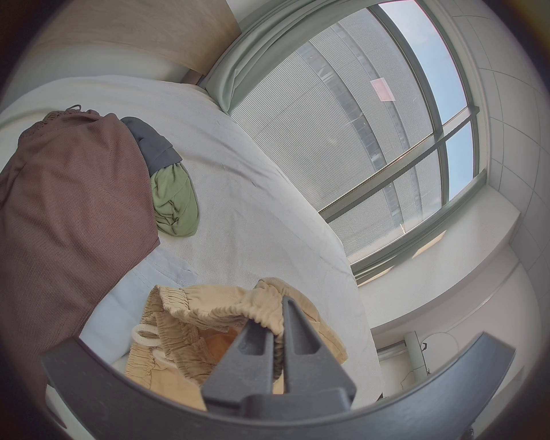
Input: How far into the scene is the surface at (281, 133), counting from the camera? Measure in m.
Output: ~1.098m
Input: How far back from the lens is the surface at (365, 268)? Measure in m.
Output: ~1.772m
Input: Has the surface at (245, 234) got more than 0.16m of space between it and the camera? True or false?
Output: true
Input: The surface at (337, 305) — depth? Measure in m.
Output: ~0.573m
